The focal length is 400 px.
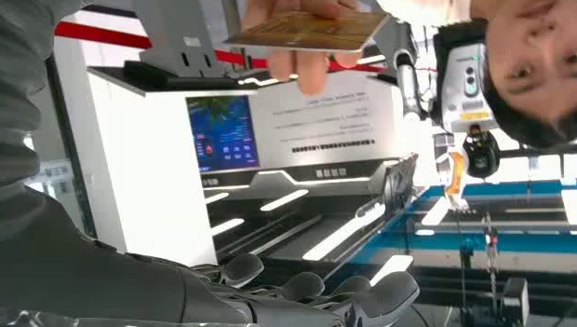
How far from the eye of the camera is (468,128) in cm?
176.4

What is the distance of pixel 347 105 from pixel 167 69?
5288 millimetres

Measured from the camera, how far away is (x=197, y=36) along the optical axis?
138.4 centimetres

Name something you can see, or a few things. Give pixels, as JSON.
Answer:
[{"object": "ID card", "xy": [311, 30]}]

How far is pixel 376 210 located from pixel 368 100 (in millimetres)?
2466

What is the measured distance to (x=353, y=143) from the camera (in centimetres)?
638.0

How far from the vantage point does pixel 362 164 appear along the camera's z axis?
20.773 ft

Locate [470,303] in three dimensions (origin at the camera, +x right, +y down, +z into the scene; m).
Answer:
(0.878, 0.673, 1.849)

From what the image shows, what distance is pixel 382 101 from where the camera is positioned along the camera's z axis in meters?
6.164

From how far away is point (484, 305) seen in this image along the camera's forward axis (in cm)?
180.6

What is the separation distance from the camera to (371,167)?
626.6 centimetres

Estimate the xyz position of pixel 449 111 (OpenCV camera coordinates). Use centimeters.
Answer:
(71.6, -23.2, 176.4)

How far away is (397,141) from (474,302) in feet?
14.494

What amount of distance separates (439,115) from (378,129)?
175.71 inches

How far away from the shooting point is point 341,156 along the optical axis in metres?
6.476
